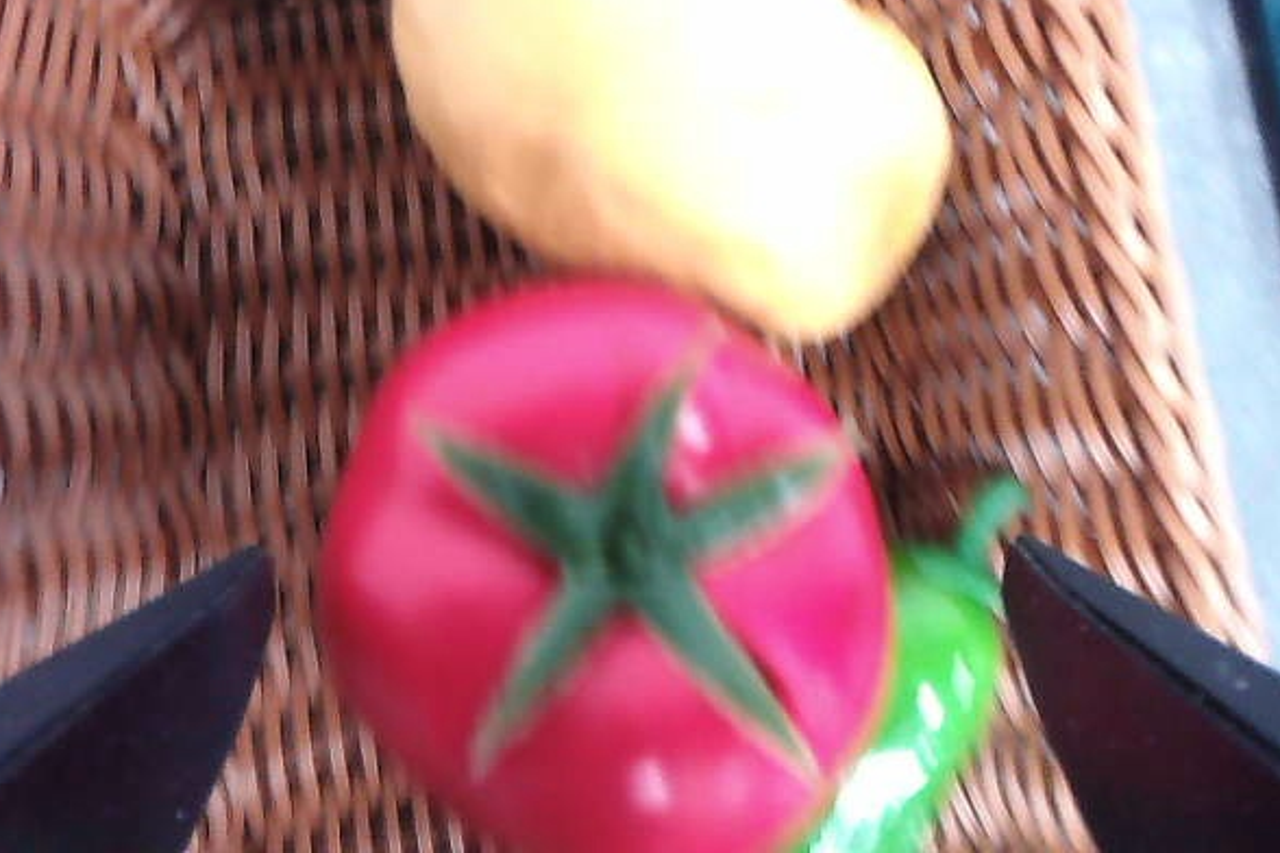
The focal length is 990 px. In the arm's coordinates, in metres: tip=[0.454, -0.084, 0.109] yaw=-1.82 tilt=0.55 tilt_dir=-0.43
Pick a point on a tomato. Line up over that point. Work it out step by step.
Tomato: pixel (606, 575)
Going straight down, the gripper lands at: (651, 569)
Error right in the image ≈ -0.005 m
Error up in the image ≈ 0.000 m
Image right, in the arm's axes = (cos(yaw), sin(yaw)) = (cos(-1.82), sin(-1.82)) = (-0.247, -0.969)
Image up, in the arm's axes = (-sin(yaw), cos(yaw)) = (0.969, -0.247)
Move = error right * image right + error up * image up = -0.005 * (-0.247, -0.969) + 0.000 * (0.969, -0.247) = (0.001, 0.005) m
Target = tip + move = (0.454, -0.084) + (0.001, 0.005) = (0.455, -0.079) m
Length of the move = sqrt(0.001^2 + 0.005^2) = 0.005 m
Lined up before moving (within 0.02 m)? 0.005 < 0.02, so yes
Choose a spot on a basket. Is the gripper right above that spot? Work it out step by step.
Basket: pixel (199, 223)
Going straight down, the gripper lands at: (651, 569)
Error right in the image ≈ -0.079 m
Error up in the image ≈ 0.062 m
Image right, in the arm's axes = (cos(yaw), sin(yaw)) = (cos(-1.82), sin(-1.82)) = (-0.247, -0.969)
Image up, in the arm's axes = (-sin(yaw), cos(yaw)) = (0.969, -0.247)
Move = error right * image right + error up * image up = -0.079 * (-0.247, -0.969) + 0.062 * (0.969, -0.247) = (0.080, 0.061) m
Target = tip + move = (0.454, -0.084) + (0.080, 0.061) = (0.534, -0.023) m
Length of the move = sqrt(0.080^2 + 0.061^2) = 0.101 m
Lined up (within 0.02 m)? 0.101 >= 0.02, so no
